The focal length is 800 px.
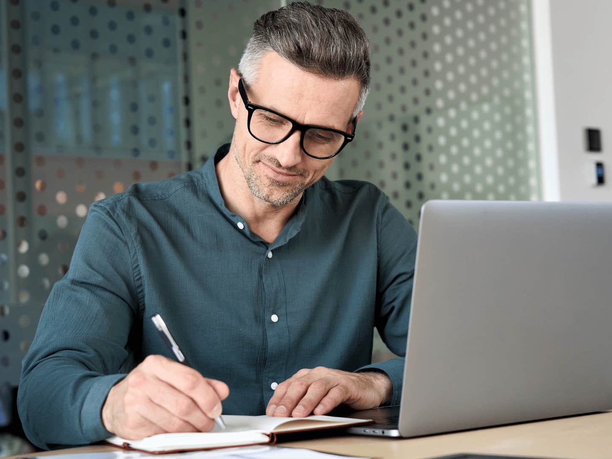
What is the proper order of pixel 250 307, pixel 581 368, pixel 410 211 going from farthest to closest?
pixel 410 211, pixel 250 307, pixel 581 368

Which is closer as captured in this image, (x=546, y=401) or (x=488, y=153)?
(x=546, y=401)

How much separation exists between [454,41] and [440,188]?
2.21 feet

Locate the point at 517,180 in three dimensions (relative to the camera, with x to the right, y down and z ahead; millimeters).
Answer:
(984, -228, 3723)

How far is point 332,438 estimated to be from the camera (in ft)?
3.25

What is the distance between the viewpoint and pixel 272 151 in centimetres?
141

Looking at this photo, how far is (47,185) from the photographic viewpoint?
2416 millimetres

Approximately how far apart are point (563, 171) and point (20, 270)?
2.52m

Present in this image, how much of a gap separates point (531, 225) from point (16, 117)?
1.85 meters

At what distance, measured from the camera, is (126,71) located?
259 centimetres

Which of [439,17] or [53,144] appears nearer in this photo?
[53,144]

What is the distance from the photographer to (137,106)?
2.61m

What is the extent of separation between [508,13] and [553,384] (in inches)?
120

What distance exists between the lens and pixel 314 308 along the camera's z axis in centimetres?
153

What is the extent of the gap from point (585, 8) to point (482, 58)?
71 centimetres

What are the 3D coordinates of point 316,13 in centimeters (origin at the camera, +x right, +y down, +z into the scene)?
(2, -40, 147)

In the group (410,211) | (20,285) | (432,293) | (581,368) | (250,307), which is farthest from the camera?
(410,211)

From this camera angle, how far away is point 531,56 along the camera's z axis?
3.83m

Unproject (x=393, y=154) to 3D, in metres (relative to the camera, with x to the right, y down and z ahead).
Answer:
(0.36, -0.31, 3.27)

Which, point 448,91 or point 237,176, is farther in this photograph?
point 448,91

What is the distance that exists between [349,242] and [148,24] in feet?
4.51

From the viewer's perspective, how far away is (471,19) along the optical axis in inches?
142

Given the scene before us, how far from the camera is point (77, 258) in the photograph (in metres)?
1.34
